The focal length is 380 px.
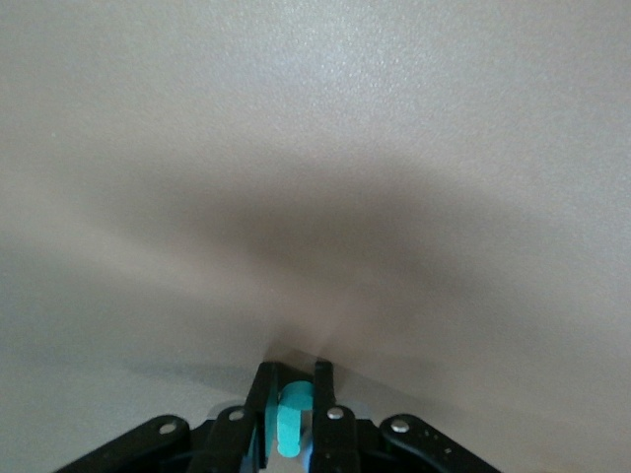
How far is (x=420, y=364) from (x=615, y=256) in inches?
3.29

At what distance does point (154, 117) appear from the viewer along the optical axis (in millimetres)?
133

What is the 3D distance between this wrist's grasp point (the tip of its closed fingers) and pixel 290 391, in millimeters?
12

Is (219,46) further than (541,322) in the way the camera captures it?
No

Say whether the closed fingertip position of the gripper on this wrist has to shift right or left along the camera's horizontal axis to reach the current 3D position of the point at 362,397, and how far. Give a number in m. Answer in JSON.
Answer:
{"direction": "right", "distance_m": 0.029}

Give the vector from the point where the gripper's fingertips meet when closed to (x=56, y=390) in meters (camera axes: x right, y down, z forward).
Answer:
(-0.105, 0.004, 0.003)

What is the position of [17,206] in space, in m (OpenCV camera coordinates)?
(-0.114, -0.013, 0.144)

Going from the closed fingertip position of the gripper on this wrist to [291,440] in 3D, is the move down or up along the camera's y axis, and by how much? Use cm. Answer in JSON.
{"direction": "down", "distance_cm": 2.0}

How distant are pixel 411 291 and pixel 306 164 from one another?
0.063 m

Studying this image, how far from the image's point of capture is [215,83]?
0.129 metres

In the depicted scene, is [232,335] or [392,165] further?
[232,335]

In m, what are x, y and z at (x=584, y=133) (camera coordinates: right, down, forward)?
(0.091, -0.037, 0.130)

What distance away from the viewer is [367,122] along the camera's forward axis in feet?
0.430

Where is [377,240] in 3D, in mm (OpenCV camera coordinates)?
(22, 0, 143)

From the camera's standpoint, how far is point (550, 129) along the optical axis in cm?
13.0

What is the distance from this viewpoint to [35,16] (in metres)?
0.125

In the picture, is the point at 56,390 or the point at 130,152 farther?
the point at 56,390

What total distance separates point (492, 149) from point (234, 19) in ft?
0.319

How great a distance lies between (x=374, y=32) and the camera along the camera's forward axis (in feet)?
0.404

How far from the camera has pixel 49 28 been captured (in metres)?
0.126

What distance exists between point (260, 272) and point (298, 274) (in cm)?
1.4

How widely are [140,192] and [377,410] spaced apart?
0.131 metres

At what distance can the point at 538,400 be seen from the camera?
16.0 centimetres

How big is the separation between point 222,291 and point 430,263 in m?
0.081

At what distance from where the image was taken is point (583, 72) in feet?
0.408
